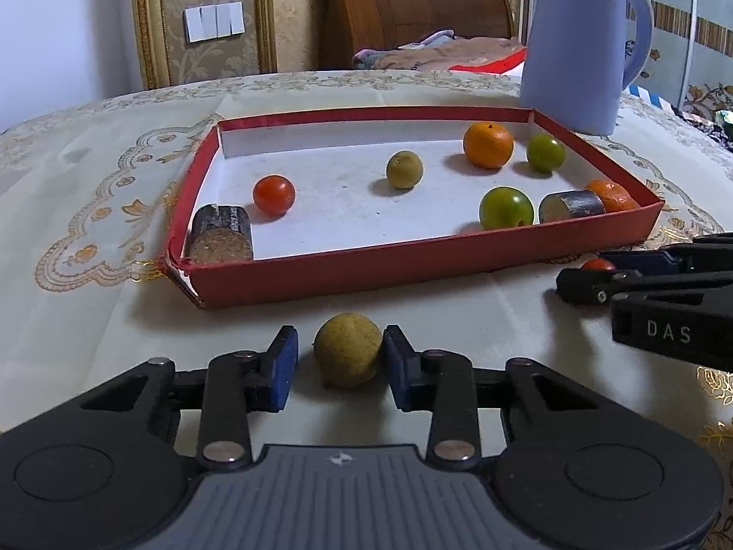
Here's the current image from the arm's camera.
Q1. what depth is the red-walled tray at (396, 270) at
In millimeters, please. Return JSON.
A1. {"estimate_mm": 190}

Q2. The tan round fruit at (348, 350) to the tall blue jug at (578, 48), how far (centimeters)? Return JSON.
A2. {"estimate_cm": 47.0}

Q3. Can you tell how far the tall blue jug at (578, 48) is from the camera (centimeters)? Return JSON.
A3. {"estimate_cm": 38.0}

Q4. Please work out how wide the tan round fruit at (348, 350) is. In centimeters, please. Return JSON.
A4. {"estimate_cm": 2.5}

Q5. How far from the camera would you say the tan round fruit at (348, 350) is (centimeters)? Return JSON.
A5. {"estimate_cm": 13.8}

